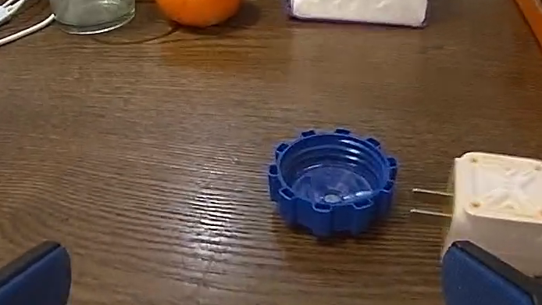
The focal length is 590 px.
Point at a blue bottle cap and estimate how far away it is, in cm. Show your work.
Location: (333, 183)
Edge pixels: (268, 183), (396, 183)
Size in the image = 396 - 268 = 128 px
Physical size ≈ 5.2 cm
Depth = focal length · physical size / size in the image = 590 · 5.2 / 128 = 24.0 cm
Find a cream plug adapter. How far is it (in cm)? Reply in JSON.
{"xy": [508, 210], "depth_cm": 19.5}
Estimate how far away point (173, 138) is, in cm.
29.3
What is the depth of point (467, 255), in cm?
12.2
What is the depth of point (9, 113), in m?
0.315
